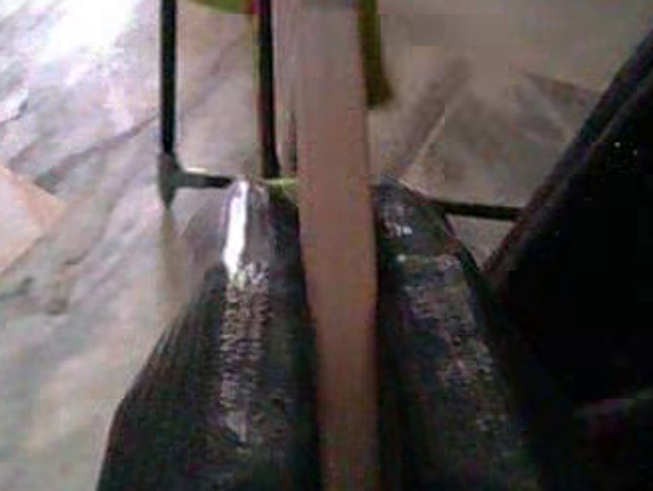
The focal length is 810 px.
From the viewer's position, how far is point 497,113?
1056 millimetres

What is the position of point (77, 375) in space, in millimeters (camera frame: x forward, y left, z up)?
(818, 254, -132)

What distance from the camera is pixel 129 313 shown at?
0.861 metres

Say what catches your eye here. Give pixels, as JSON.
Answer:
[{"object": "thin pale hanger", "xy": [339, 93]}]

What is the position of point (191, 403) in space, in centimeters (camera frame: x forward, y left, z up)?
(6.1, 1.0, -1.2)

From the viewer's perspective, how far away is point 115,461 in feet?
0.200

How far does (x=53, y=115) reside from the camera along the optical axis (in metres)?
1.007

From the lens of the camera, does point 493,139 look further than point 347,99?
Yes

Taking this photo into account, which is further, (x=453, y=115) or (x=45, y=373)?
(x=453, y=115)

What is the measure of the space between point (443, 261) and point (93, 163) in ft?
3.111

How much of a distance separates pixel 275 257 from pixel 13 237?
0.897 m

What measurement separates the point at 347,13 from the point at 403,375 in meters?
0.035

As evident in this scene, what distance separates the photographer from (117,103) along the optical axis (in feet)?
3.373

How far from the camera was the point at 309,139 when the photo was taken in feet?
0.249

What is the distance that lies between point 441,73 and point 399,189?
104.5cm

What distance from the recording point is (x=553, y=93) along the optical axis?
1080mm

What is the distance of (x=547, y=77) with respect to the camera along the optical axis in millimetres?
1098

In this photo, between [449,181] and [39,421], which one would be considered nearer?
[39,421]
